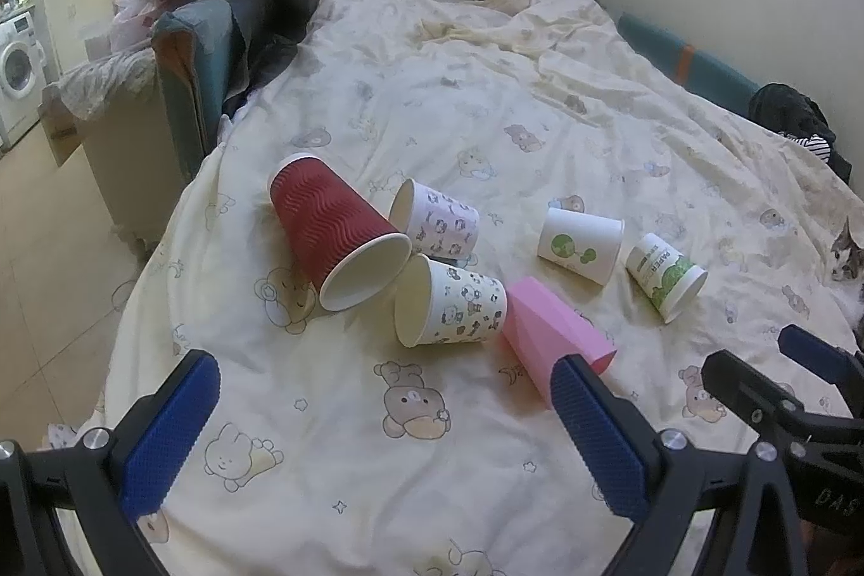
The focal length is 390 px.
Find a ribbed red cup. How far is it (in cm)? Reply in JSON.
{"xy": [351, 253], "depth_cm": 27.5}
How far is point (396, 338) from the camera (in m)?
0.31
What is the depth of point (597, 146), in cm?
56.4
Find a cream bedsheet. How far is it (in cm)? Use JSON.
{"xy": [516, 101], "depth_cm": 67.8}
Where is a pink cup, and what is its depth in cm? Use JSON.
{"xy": [545, 330], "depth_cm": 26.7}
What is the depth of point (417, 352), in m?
0.30
